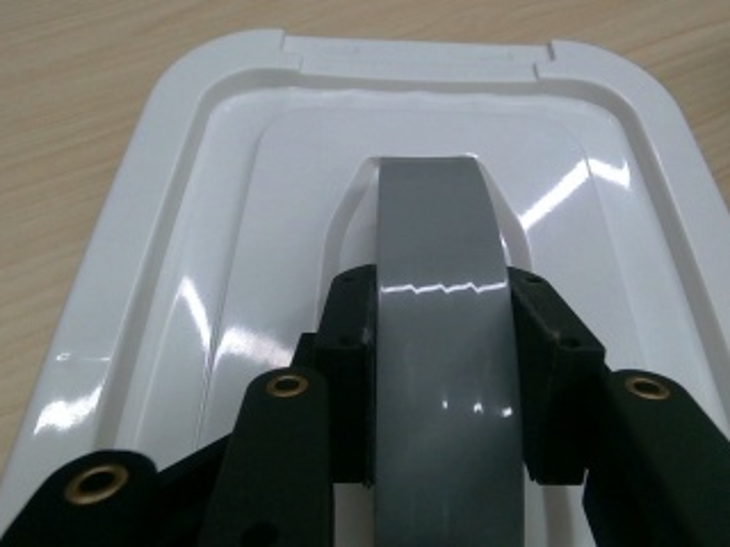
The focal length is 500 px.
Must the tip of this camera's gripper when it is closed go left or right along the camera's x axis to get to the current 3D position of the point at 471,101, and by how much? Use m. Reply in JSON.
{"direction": "right", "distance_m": 0.020}

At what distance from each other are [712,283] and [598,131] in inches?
2.73

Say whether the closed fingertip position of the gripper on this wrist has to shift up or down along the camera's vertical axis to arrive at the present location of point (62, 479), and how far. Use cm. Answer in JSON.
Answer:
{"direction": "down", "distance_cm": 1.6}

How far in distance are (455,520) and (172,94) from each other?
148mm

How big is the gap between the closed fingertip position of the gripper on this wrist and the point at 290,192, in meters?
0.057

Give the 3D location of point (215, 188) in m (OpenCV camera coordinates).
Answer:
(-0.043, -0.025, 0.145)

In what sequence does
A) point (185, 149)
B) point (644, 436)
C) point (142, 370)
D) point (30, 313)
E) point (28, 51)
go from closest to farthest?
point (644, 436)
point (142, 370)
point (185, 149)
point (30, 313)
point (28, 51)

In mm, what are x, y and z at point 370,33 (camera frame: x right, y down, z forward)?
(3, -119, 243)

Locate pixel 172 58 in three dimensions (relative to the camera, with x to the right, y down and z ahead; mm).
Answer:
(-88, -99, 230)

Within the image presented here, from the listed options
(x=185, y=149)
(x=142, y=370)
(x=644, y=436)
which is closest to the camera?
(x=644, y=436)

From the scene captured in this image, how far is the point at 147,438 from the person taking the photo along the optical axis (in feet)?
0.323

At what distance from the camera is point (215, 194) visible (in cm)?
14.3

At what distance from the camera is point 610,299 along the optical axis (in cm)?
15.4

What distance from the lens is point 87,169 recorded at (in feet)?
0.641

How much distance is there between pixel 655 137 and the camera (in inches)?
6.93

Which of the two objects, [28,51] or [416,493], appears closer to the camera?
[416,493]

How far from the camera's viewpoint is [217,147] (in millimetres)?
156

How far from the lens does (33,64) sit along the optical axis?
22.5 cm

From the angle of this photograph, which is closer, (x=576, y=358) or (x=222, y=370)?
(x=576, y=358)

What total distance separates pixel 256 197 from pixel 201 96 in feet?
0.141

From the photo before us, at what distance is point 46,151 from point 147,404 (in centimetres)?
14.8

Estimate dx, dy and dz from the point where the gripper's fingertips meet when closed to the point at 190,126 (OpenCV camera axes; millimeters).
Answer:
(-68, -50, 37)

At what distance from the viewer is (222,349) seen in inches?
4.35

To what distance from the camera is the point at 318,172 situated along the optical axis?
14.9 cm

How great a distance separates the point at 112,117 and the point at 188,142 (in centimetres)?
8.7

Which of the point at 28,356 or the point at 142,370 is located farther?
the point at 28,356

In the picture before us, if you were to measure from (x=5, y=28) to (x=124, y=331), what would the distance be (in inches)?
8.66
